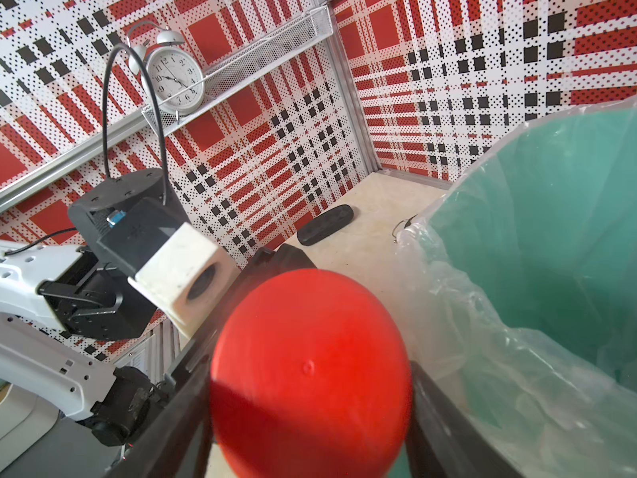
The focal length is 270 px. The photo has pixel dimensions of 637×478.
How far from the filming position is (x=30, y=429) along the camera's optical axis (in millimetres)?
558

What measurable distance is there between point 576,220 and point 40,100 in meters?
0.833

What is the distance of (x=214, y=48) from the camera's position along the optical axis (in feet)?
1.947

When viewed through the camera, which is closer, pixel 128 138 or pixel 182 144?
pixel 128 138

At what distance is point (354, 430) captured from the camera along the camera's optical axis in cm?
7.3

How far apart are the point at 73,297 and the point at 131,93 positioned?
1.631 feet

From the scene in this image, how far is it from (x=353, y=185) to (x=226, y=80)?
49.6 cm

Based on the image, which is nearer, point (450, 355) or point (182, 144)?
point (450, 355)

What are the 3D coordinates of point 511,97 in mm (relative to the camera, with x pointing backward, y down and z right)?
(-489, -235, 342)

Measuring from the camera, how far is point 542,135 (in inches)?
9.59

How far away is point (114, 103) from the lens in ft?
1.752

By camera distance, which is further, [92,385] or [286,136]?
[286,136]

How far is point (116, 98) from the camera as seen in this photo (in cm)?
53.3

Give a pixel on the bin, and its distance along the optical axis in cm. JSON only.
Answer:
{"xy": [583, 207], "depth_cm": 26.2}

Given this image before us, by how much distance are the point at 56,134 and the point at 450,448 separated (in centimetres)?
74.6

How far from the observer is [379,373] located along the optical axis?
79mm

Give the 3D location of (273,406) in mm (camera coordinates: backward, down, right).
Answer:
(-74, 43, -13)

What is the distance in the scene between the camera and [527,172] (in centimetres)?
25.1
